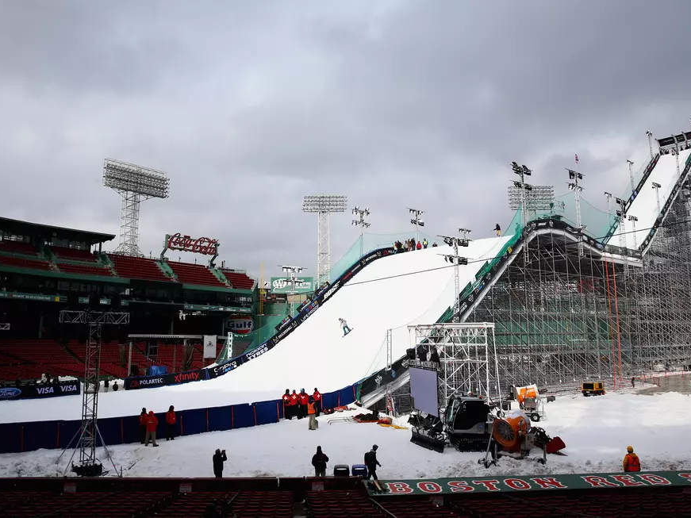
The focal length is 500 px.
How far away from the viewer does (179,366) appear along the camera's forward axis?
137 ft

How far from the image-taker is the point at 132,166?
58.8 meters

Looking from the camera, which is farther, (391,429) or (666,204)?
(666,204)

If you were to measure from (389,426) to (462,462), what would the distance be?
18.7 feet

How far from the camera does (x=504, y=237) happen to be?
38272 millimetres

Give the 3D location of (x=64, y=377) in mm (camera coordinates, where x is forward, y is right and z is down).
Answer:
(30132, -17166, 7274)

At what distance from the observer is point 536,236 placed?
108 feet

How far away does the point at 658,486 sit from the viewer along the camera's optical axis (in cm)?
1091

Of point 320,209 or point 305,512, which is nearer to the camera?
point 305,512

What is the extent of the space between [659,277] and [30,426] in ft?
148

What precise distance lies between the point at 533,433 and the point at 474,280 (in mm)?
17717

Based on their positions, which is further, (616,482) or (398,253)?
(398,253)

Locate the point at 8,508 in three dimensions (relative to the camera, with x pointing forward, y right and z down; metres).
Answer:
(8.05, -5.52, 4.09)

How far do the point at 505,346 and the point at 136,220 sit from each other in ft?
150

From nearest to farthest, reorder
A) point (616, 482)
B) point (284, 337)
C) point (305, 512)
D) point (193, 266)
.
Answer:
point (305, 512)
point (616, 482)
point (284, 337)
point (193, 266)

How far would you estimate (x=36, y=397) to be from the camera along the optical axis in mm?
24683

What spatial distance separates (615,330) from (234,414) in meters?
30.4

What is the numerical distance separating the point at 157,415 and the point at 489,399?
43.8 feet

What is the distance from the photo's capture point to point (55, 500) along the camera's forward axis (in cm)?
913

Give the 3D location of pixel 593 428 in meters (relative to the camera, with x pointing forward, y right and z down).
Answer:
(19.34, 9.50, 6.51)

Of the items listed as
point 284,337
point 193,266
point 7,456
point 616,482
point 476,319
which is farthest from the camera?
point 193,266

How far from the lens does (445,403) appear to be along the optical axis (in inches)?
936

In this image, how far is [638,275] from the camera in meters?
39.2
